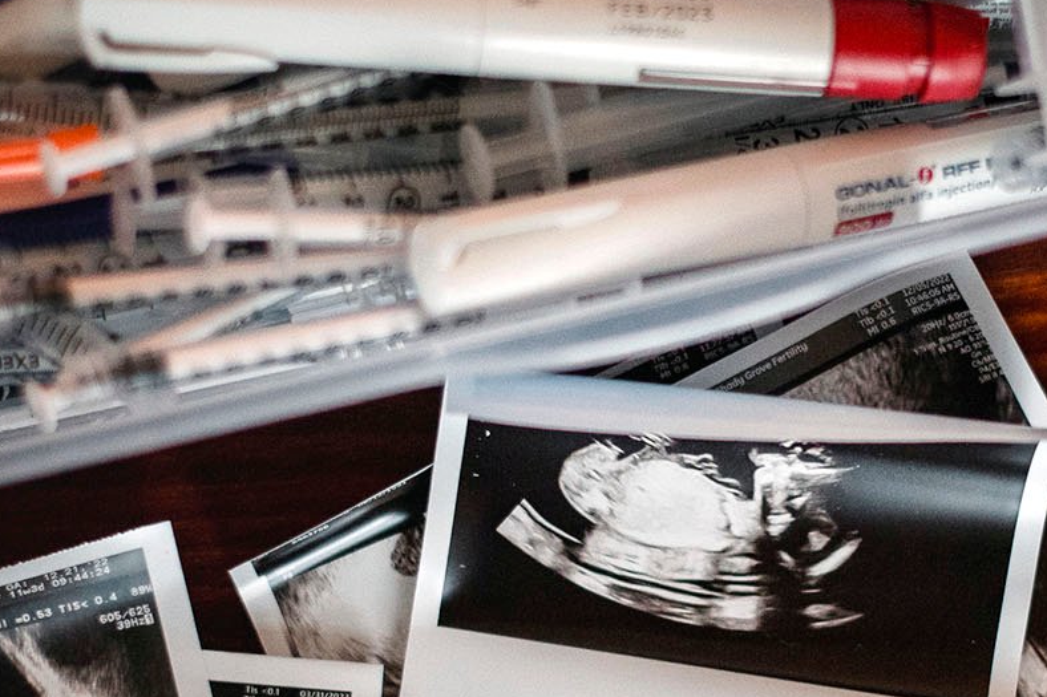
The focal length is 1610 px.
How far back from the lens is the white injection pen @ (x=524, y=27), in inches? 10.3 inches
